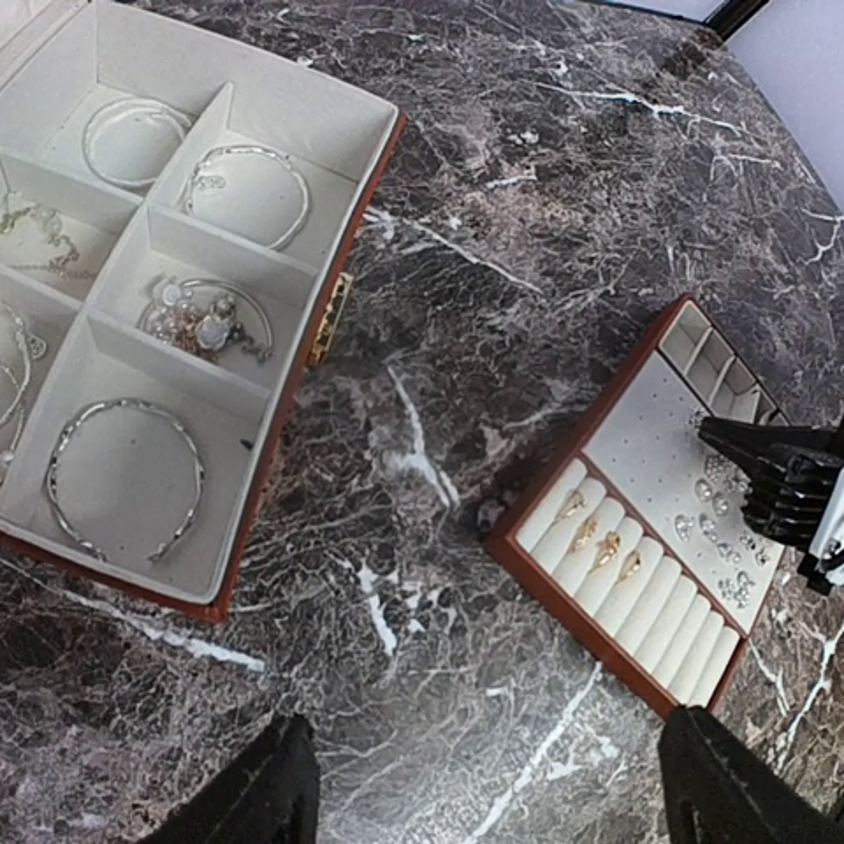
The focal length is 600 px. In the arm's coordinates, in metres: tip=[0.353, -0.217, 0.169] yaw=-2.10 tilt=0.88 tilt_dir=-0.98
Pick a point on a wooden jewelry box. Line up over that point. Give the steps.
Wooden jewelry box: at (630, 540)
Spot straight below the gripper: (312, 680)
Error right in the image ~ 0.146 m
Error up in the image ~ 0.063 m
Image right, in the arm's axes = (cos(yaw), sin(yaw)) = (cos(-2.10), sin(-2.10)) = (-0.505, -0.863)
Image up, in the arm's axes = (-sin(yaw), cos(yaw)) = (0.863, -0.505)
Move = error right * image right + error up * image up = 0.146 * (-0.505, -0.863) + 0.063 * (0.863, -0.505) = (-0.019, -0.158) m
New position = tip + move = (0.353, -0.217) + (-0.019, -0.158) = (0.334, -0.375) m
Distance to move = sqrt((-0.019)**2 + (-0.158)**2) = 0.159 m
Lined up already (within 0.02 m)? 0.159 >= 0.02, so no
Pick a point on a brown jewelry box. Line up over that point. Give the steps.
Brown jewelry box: at (505, 545)
Spot straight below the gripper: (312, 680)
Error right in the image ~ 0.079 m
Error up in the image ~ 0.059 m
Image right, in the arm's axes = (cos(yaw), sin(yaw)) = (cos(-2.10), sin(-2.10)) = (-0.505, -0.863)
Image up, in the arm's axes = (-sin(yaw), cos(yaw)) = (0.863, -0.505)
Move = error right * image right + error up * image up = 0.079 * (-0.505, -0.863) + 0.059 * (0.863, -0.505) = (0.011, -0.098) m
New position = tip + move = (0.353, -0.217) + (0.011, -0.098) = (0.364, -0.315) m
Distance to move = sqrt(0.011**2 + (-0.098)**2) = 0.099 m
Lined up already (within 0.02 m)? 0.099 >= 0.02, so no
